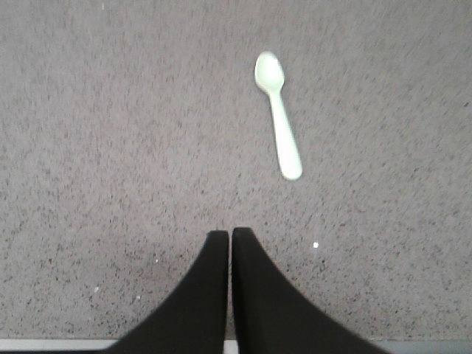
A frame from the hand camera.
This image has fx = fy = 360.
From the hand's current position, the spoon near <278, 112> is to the right.
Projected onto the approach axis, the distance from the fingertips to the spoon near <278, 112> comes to 10.9in.
